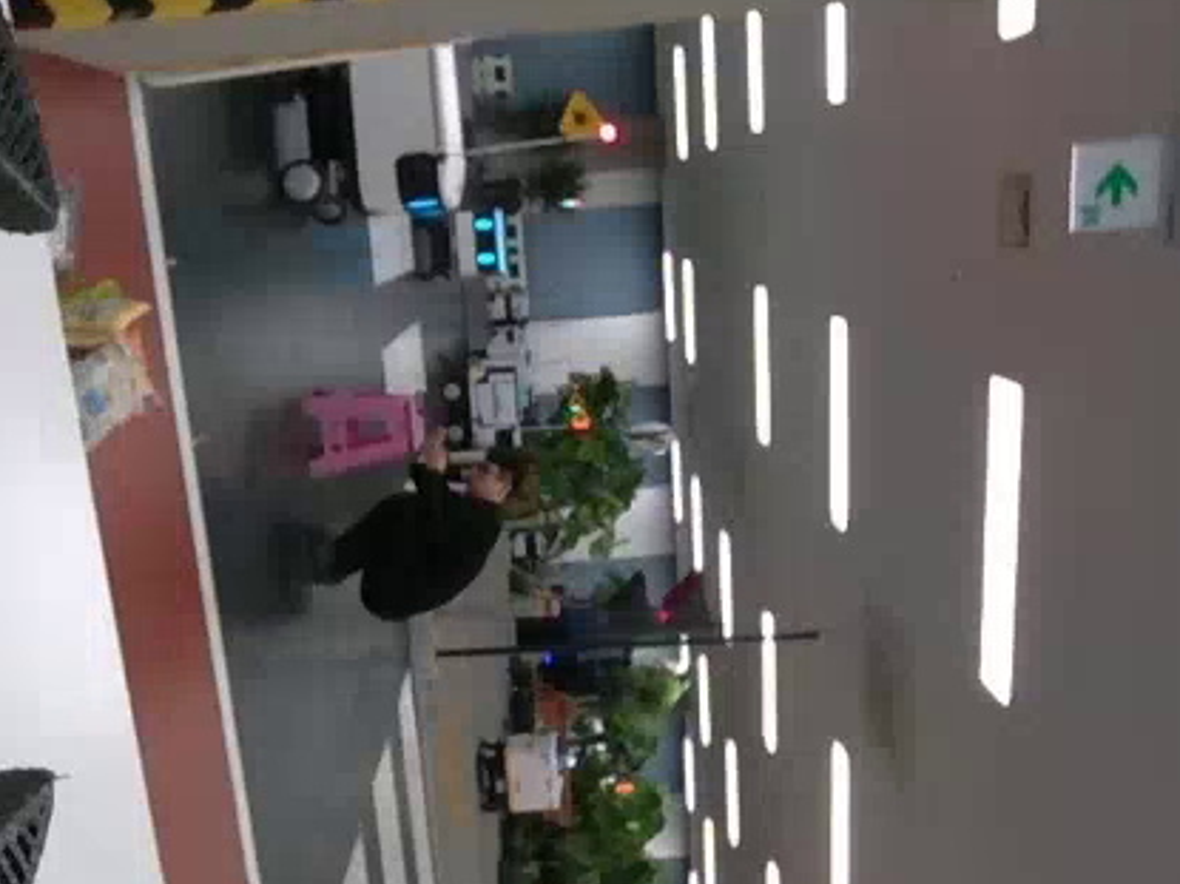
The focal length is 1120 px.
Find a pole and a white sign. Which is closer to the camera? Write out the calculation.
Pole: at (808, 635), depth ~ 762.1 cm
White sign: at (1116, 174), depth ~ 287.4 cm
Depths: 287.4 < 762.1
Answer: white sign
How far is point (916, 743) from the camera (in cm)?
563.5
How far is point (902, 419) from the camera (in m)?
5.51
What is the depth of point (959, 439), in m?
4.71
